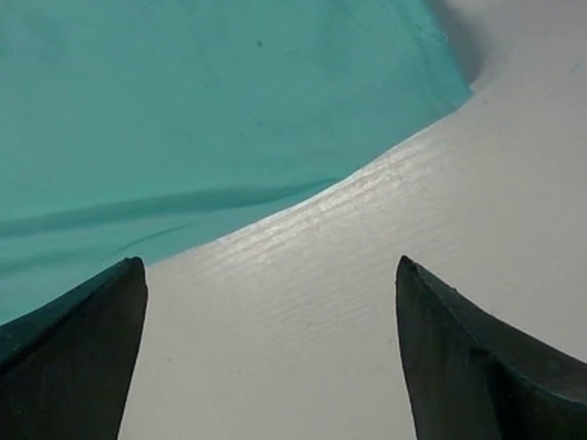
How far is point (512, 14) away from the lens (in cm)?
22.4

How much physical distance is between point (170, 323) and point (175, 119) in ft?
0.42

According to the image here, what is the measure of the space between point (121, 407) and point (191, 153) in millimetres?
176

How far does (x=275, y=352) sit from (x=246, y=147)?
0.13 metres

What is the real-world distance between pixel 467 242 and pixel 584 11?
0.356 feet

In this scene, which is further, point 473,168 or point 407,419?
point 407,419

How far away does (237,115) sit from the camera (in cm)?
27.3

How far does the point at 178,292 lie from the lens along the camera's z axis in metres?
0.34

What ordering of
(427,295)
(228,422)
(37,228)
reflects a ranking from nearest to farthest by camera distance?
(427,295), (37,228), (228,422)

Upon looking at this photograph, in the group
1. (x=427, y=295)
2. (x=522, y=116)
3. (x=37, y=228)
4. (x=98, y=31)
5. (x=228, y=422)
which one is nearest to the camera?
(x=427, y=295)

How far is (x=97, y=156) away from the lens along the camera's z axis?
306mm

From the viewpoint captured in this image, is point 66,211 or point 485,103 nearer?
point 485,103

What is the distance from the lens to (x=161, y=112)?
283mm

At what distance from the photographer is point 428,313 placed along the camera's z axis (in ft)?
0.37

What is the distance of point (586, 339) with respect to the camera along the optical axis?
0.29m

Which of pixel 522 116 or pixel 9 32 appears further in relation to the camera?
pixel 9 32

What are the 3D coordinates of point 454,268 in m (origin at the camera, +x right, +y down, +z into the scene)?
(0.076, 0.023, 0.285)

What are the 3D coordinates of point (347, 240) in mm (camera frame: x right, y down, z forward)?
(26, 10, 293)

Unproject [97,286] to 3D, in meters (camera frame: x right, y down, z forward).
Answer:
(-0.040, 0.014, 0.123)

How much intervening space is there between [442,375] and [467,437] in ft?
0.05

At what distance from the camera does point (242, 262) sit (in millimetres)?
316

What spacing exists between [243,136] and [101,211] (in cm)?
9.7

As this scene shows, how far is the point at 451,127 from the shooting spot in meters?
0.25
